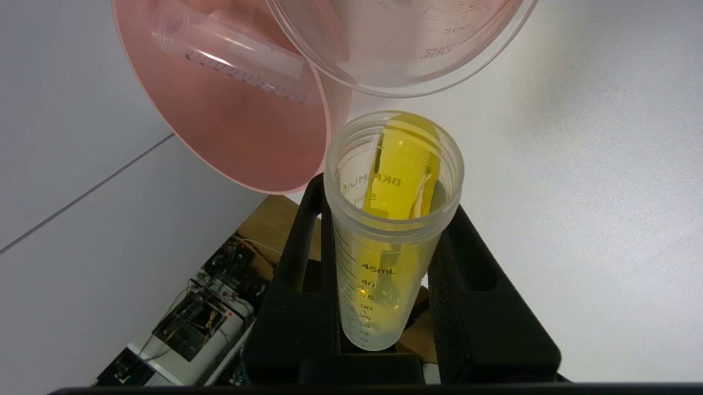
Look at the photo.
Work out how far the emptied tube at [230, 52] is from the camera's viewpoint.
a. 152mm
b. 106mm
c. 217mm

c

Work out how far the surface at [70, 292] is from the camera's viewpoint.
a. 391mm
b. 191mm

a

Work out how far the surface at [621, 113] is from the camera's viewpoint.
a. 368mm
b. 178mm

b

